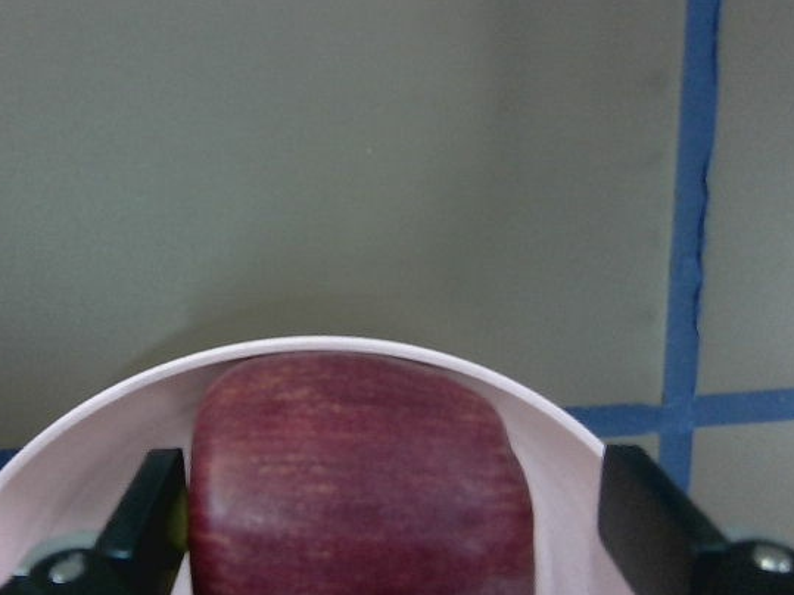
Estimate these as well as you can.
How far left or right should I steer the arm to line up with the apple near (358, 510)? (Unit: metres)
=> Left: 0.008 m
